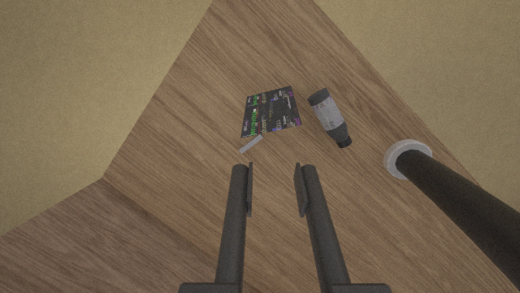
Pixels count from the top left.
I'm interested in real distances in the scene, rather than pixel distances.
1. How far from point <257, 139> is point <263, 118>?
11.9 cm
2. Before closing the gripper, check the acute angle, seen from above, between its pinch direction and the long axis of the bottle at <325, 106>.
55 deg
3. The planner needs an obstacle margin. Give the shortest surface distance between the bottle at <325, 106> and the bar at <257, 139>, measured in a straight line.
12.5 cm
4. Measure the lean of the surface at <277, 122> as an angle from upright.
19 deg
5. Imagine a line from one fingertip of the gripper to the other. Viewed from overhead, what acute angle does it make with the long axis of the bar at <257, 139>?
40 deg
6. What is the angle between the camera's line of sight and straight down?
21 deg
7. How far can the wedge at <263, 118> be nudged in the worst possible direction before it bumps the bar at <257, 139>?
3.6 cm
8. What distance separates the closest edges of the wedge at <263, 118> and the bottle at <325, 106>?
2.6 cm
